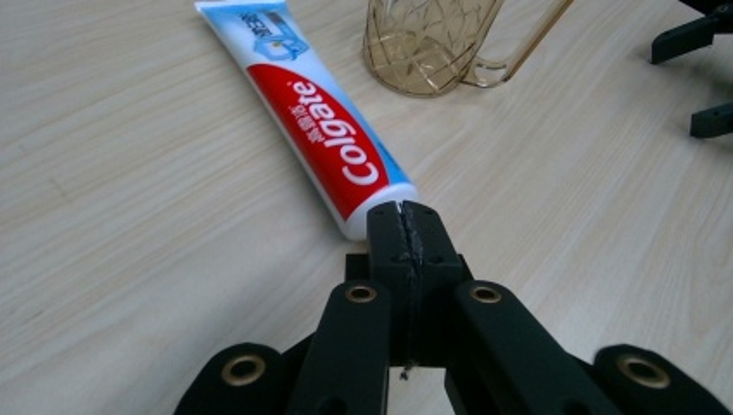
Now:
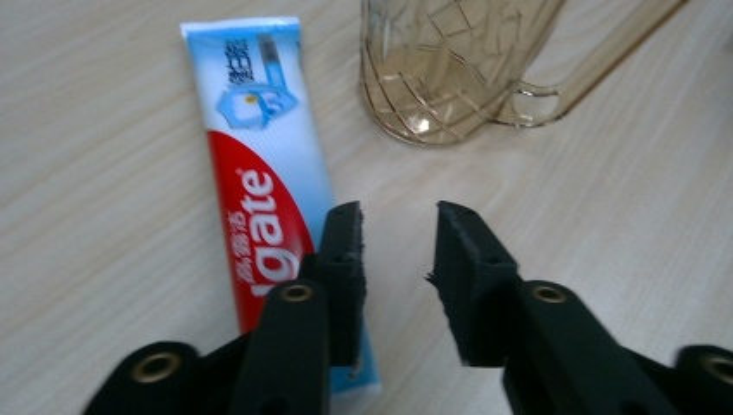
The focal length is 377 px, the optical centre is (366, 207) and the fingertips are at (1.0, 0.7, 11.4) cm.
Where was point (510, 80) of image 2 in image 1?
[472, 43]
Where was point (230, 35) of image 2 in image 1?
[237, 10]
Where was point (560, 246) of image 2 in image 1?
[506, 166]
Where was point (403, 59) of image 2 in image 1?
[399, 22]
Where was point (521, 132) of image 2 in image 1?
[480, 93]
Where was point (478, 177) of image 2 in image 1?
[447, 119]
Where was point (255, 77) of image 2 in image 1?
[272, 32]
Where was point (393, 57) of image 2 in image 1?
[392, 21]
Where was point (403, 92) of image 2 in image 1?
[397, 48]
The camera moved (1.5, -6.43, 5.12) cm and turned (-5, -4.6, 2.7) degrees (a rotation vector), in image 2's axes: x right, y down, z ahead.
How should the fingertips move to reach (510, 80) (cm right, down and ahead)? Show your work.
Same point in image 1: (472, 43)
Lens distortion: small
With the camera's turn undone = (472, 43) rotated by (5, 4.6, -2.7) degrees = (502, -9)
Shift in y = -9 − 80 = -89 px
Pixels from centre = -9 − 207 = -216 px
Depth = (focal length × move down − pixels from centre × move ahead) ÷ shift = (377 × (-6.43) − (-216) × 5.12) ÷ (-89) = (-2424.11 − (-1105.92)) ÷ (-89) = -1318.19 ÷ (-89) = 14.8 cm
Right of the camera = (x − centre x) × depth ÷ focal length = (510 − 366) × 14.8 ÷ 377 = 5.7 cm
Down from the camera = (y − centre y) × depth ÷ focal length = (80 − 207) × 14.8 ÷ 377 = -5.0 cm
From the fingertips = (right, down, depth) − fingertips = (5.7, -5.0, 14.8) − (1.0, 0.7, 11.4) = (4.7, -5.7, 3.4) cm
Between the fingers? no
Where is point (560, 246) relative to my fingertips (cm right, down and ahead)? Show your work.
Same point in image 1: (506, 166)
Lens distortion: small
With the camera's turn undone = (506, 166) rotated by (5, 4.6, -2.7) degrees = (541, 123)
Shift in y = 123 − 246 = -123 px
Pixels from centre = 123 − 207 = -84 px
Depth = (focal length × move down − pixels from centre × move ahead) ÷ shift = (377 × (-6.43) − (-84) × 5.12) ÷ (-123) = (-2424.11 − (-430.08)) ÷ (-123) = -1994.03 ÷ (-123) = 16.2 cm
Right of the camera = (x − centre x) × depth ÷ focal length = (560 − 366) × 16.2 ÷ 377 = 8.3 cm
Down from the camera = (y − centre y) × depth ÷ focal length = (246 − 207) × 16.2 ÷ 377 = 1.7 cm
From the fingertips = (right, down, depth) − fingertips = (8.3, 1.7, 16.2) − (1.0, 0.7, 11.4) = (7.3, 1.0, 4.8) cm
Between the fingers? no
